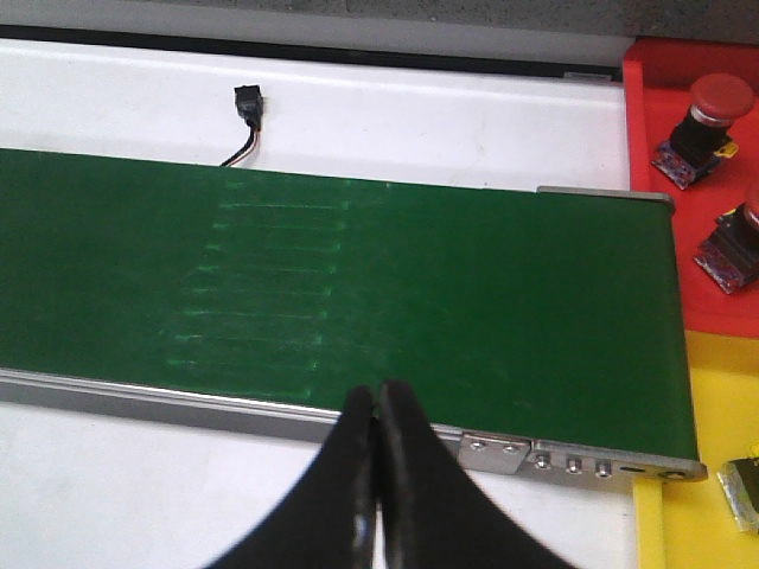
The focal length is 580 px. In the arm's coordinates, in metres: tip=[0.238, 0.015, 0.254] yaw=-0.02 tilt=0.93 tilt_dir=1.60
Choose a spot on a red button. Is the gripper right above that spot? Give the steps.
Red button: at (724, 95)
Spot straight below the gripper: (418, 551)
Offset right in the image ~ 0.202 m
Offset up in the image ~ 0.252 m
Image right, in the arm's axes = (cos(yaw), sin(yaw)) = (cos(-0.02), sin(-0.02)) = (1.000, -0.020)
Image up, in the arm's axes = (-sin(yaw), cos(yaw)) = (0.020, 1.000)
Move = offset right * image right + offset up * image up = 0.202 * (1.000, -0.020) + 0.252 * (0.020, 1.000) = (0.207, 0.248) m
Target = tip + move = (0.238, 0.015) + (0.207, 0.248) = (0.445, 0.263) m
Length of the move = sqrt(0.207**2 + 0.248**2) = 0.323 m
Lined up (within 0.02 m)? 0.323 >= 0.02, so no
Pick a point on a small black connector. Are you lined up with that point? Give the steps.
Small black connector: at (249, 101)
Spot straight below the gripper: (418, 551)
Offset right in the image ~ -0.123 m
Offset up in the image ~ 0.340 m
Image right, in the arm's axes = (cos(yaw), sin(yaw)) = (cos(-0.02), sin(-0.02)) = (1.000, -0.020)
Image up, in the arm's axes = (-sin(yaw), cos(yaw)) = (0.020, 1.000)
Move = offset right * image right + offset up * image up = -0.123 * (1.000, -0.020) + 0.340 * (0.020, 1.000) = (-0.116, 0.342) m
Target = tip + move = (0.238, 0.015) + (-0.116, 0.342) = (0.122, 0.357) m
Length of the move = sqrt((-0.116)**2 + 0.342**2) = 0.361 m
Lined up (within 0.02 m)? 0.361 >= 0.02, so no
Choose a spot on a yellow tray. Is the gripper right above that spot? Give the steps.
Yellow tray: at (686, 524)
Spot straight below the gripper: (418, 551)
Offset right in the image ~ 0.144 m
Offset up in the image ~ 0.020 m
Image right, in the arm's axes = (cos(yaw), sin(yaw)) = (cos(-0.02), sin(-0.02)) = (1.000, -0.020)
Image up, in the arm's axes = (-sin(yaw), cos(yaw)) = (0.020, 1.000)
Move = offset right * image right + offset up * image up = 0.144 * (1.000, -0.020) + 0.020 * (0.020, 1.000) = (0.144, 0.017) m
Target = tip + move = (0.238, 0.015) + (0.144, 0.017) = (0.382, 0.032) m
Length of the move = sqrt(0.144**2 + 0.017**2) = 0.145 m
Lined up (within 0.02 m)? 0.145 >= 0.02, so no
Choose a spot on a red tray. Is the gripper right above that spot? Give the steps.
Red tray: at (659, 68)
Spot straight below the gripper: (418, 551)
Offset right in the image ~ 0.201 m
Offset up in the image ~ 0.341 m
Image right, in the arm's axes = (cos(yaw), sin(yaw)) = (cos(-0.02), sin(-0.02)) = (1.000, -0.020)
Image up, in the arm's axes = (-sin(yaw), cos(yaw)) = (0.020, 1.000)
Move = offset right * image right + offset up * image up = 0.201 * (1.000, -0.020) + 0.341 * (0.020, 1.000) = (0.208, 0.337) m
Target = tip + move = (0.238, 0.015) + (0.208, 0.337) = (0.446, 0.352) m
Length of the move = sqrt(0.208**2 + 0.337**2) = 0.396 m
Lined up (within 0.02 m)? 0.396 >= 0.02, so no
